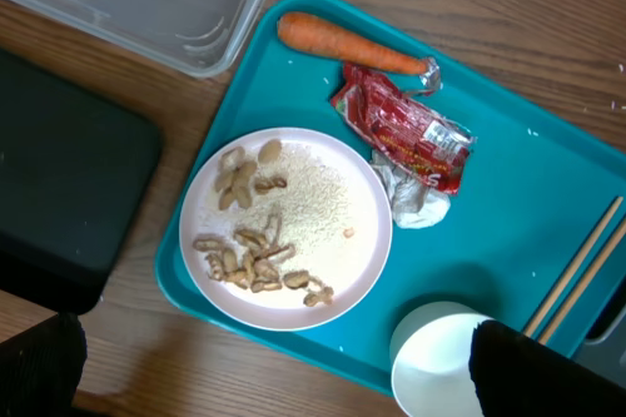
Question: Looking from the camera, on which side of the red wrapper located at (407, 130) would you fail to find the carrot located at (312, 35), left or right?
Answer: right

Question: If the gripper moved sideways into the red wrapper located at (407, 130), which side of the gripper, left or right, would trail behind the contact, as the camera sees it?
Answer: left

